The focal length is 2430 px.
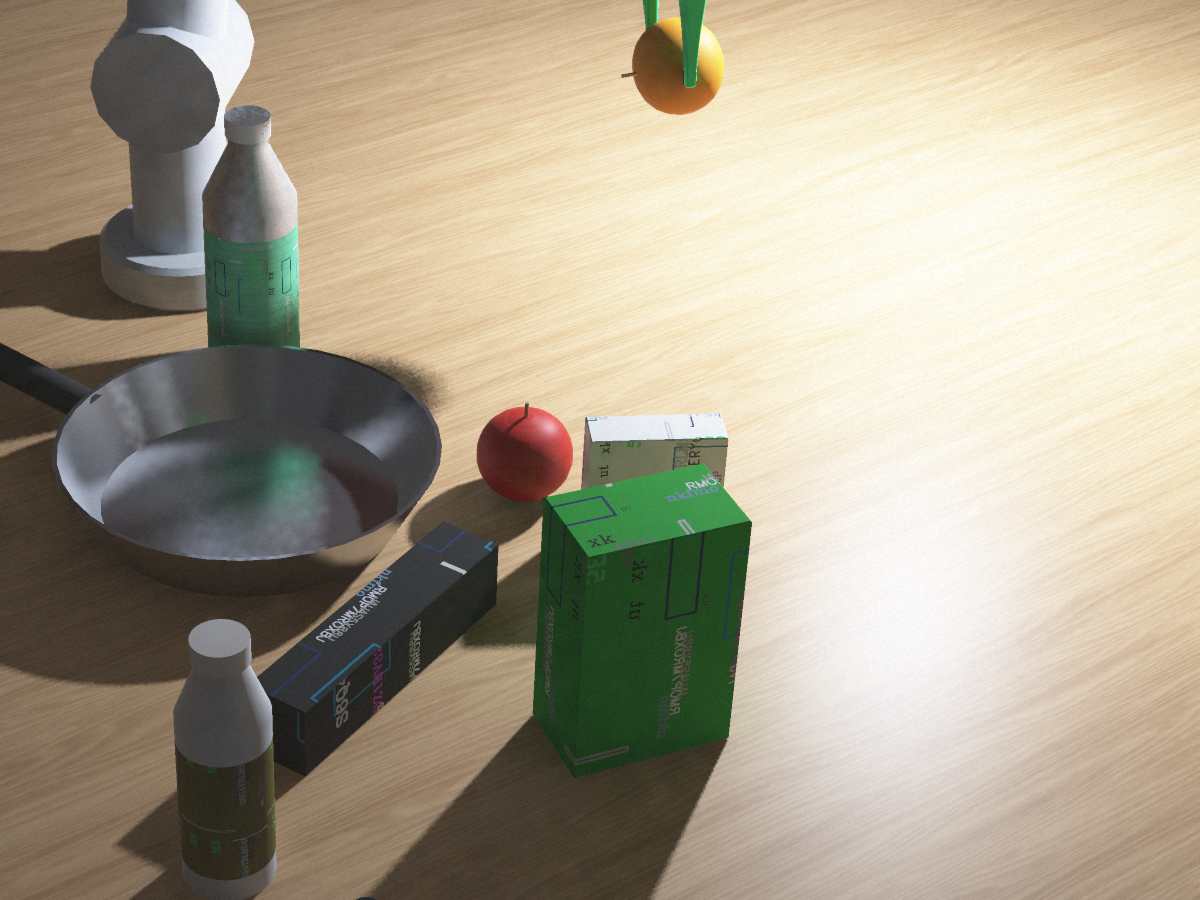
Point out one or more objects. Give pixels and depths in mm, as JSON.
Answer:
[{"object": "pan", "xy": [239, 463], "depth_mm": 1565}, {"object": "box", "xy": [377, 644], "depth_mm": 1353}]

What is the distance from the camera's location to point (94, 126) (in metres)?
1.954

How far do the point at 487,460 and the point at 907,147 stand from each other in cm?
62.9

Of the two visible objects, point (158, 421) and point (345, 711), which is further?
point (158, 421)

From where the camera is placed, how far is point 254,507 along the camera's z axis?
1526mm

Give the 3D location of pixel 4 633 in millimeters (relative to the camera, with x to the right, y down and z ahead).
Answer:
(-347, 107, 1416)

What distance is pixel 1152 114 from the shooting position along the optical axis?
2.080 m

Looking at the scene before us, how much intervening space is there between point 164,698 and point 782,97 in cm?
91.4

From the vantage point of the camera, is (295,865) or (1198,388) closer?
(295,865)

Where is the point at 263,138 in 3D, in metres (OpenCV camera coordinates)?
(-0.217, -0.200, 1.563)

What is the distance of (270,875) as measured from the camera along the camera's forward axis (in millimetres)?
1256

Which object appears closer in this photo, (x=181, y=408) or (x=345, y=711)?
(x=345, y=711)

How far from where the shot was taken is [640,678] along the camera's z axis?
131.7 cm

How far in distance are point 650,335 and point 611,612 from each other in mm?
482

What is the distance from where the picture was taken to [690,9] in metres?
1.557

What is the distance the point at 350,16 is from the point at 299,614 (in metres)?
0.861

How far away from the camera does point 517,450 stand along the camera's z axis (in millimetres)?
1518

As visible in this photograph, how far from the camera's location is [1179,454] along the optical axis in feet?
5.385
